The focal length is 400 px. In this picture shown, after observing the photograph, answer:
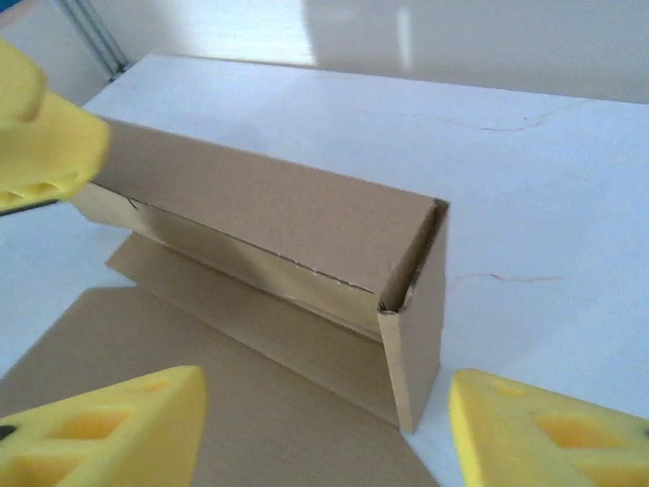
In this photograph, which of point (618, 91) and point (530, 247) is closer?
point (530, 247)

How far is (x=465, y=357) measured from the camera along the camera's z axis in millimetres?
267

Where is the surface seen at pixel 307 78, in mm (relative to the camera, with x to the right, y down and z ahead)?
(-19, -217, 523)

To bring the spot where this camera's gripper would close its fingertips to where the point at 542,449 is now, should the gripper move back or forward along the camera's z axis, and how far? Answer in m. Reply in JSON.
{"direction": "back", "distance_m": 0.035}

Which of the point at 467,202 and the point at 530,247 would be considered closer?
the point at 530,247

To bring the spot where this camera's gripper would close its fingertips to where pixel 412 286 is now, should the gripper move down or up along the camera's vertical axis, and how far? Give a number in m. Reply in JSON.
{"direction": "up", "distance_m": 0.019}

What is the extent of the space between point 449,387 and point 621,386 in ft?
0.326

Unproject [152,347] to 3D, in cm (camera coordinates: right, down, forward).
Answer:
(-14.1, 8.6, 32.8)

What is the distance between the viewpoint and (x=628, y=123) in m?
0.356

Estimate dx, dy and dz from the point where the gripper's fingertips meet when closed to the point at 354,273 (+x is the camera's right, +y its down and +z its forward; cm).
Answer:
(0.9, -2.4, 3.9)

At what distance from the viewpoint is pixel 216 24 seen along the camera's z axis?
567 mm

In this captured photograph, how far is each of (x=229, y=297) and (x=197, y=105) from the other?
33.1 centimetres

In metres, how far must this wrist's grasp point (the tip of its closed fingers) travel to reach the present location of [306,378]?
0.200

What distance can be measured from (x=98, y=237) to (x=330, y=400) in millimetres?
313

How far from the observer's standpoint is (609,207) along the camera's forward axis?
31.0 centimetres

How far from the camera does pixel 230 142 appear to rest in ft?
1.564

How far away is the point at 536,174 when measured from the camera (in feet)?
1.135

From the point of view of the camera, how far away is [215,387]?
0.295 m

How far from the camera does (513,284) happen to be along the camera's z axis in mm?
290

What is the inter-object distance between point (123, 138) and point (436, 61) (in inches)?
14.51

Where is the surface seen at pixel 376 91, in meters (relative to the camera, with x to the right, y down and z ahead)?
(0.064, -0.180, 0.470)

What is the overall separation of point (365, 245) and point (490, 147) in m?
0.292

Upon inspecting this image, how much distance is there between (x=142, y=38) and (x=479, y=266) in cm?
66.4

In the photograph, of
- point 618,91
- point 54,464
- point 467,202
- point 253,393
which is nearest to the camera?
point 54,464

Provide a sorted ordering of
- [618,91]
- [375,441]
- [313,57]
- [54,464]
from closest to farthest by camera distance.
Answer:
1. [54,464]
2. [375,441]
3. [618,91]
4. [313,57]

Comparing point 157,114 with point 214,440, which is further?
point 157,114

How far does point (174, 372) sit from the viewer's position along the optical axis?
0.280ft
